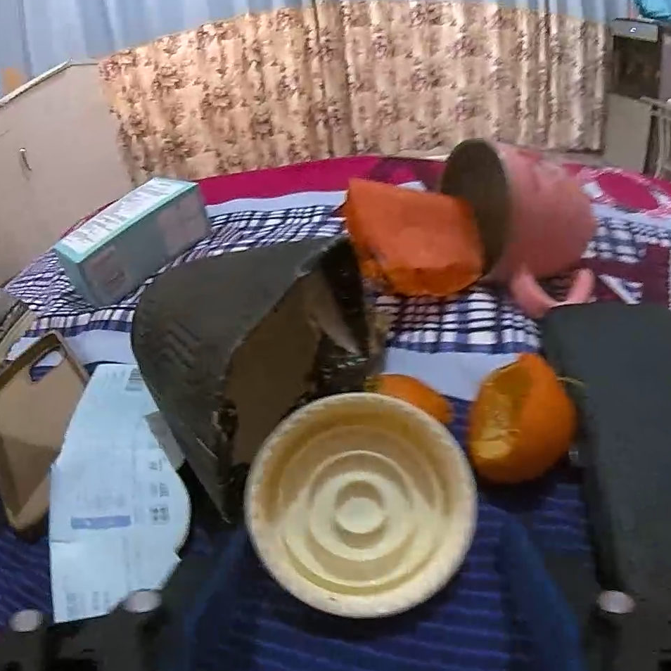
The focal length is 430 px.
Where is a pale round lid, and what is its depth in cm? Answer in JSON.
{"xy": [361, 492], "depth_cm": 12.6}
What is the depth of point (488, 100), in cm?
196.3
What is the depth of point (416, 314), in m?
0.213
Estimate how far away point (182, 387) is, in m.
0.111
